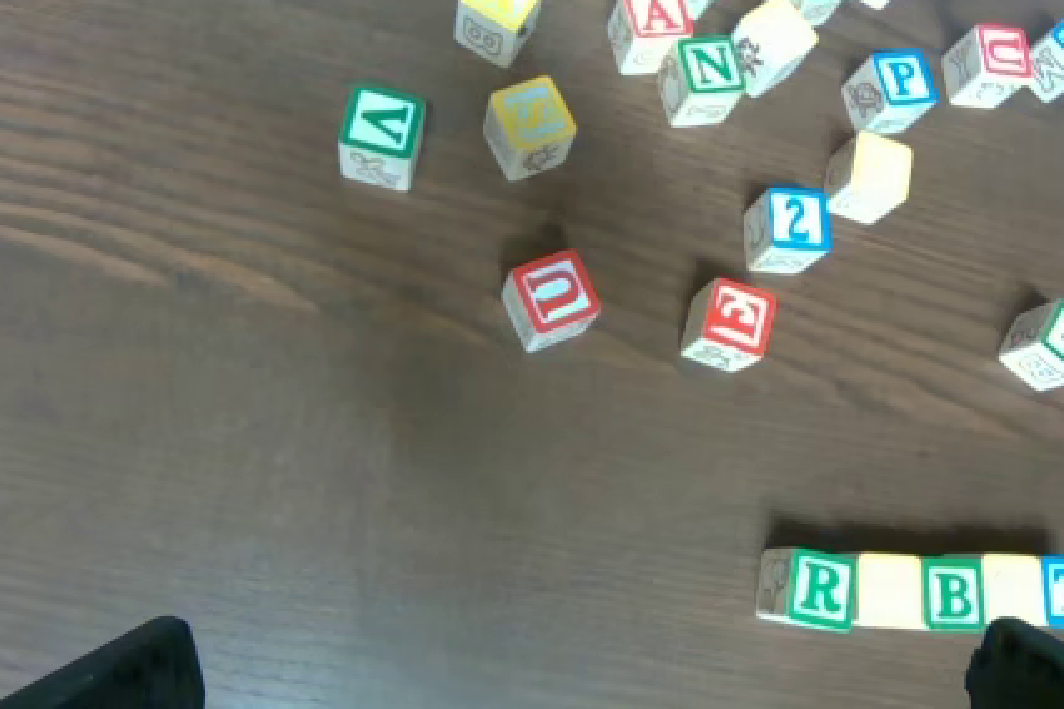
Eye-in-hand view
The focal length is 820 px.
estimated depth of the green-framed cube @ x=381, y=131 ... 336 mm
the green-framed cube @ x=381, y=131 physical width ... 31 mm
the red-lettered cube @ x=549, y=294 depth from viewpoint ... 338 mm
